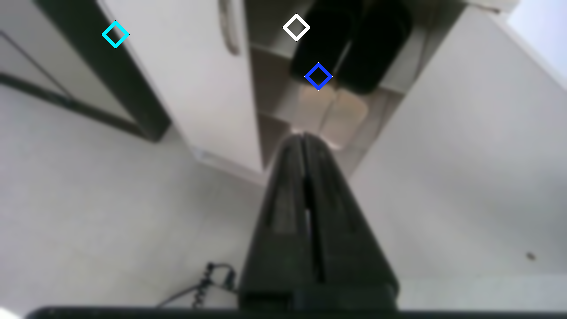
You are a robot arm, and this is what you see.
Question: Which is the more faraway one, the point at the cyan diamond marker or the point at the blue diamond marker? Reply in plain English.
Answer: It would be the point at the cyan diamond marker.

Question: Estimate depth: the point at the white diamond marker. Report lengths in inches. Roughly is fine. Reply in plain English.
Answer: Somewhere near 22 inches.

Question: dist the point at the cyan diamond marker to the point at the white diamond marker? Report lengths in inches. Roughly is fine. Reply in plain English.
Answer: I get 21 inches.

